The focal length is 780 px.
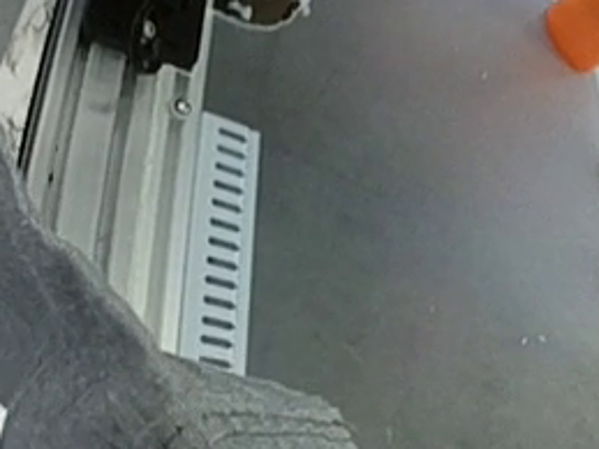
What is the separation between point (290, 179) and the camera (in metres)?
0.450

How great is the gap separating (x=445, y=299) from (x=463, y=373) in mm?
49

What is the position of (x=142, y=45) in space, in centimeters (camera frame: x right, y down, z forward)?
(-8.6, -9.8, 41.4)

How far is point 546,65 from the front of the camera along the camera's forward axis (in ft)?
2.172

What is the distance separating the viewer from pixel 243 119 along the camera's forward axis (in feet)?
1.458

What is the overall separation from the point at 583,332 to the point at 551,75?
0.770 ft

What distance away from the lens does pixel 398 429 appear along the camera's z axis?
43.5cm

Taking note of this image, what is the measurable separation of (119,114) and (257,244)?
101 millimetres

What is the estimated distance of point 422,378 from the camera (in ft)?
1.499

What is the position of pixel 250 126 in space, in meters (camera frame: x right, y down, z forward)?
(-0.028, -0.056, 0.446)

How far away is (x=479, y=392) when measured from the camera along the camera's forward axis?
48.3 cm

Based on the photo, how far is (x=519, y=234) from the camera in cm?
55.7

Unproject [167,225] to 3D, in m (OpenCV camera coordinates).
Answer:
(-0.067, 0.001, 0.394)

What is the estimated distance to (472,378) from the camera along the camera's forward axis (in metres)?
0.482

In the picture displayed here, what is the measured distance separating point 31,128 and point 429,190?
0.265 m

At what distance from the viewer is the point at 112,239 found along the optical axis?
372 millimetres

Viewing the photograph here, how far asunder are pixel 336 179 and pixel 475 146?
0.141m
